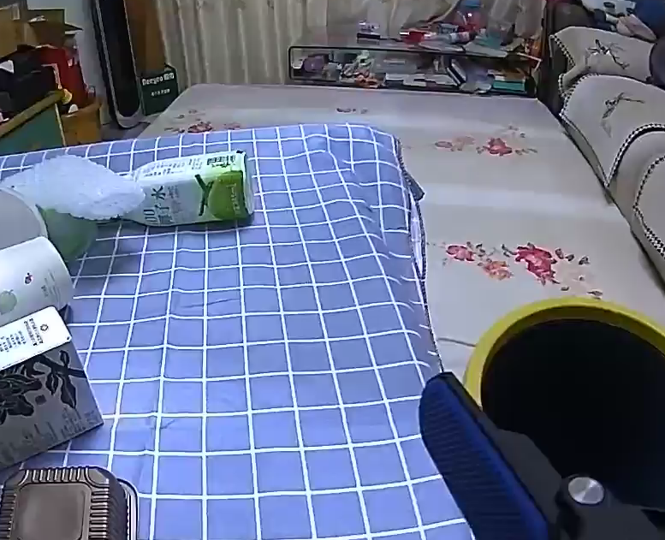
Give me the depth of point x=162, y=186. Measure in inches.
16.0 in

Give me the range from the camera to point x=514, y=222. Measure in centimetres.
144.8 cm

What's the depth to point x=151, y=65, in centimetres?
256.8 cm

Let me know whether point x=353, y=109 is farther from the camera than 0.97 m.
yes

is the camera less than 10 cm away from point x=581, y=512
yes

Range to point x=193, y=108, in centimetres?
222.4 cm

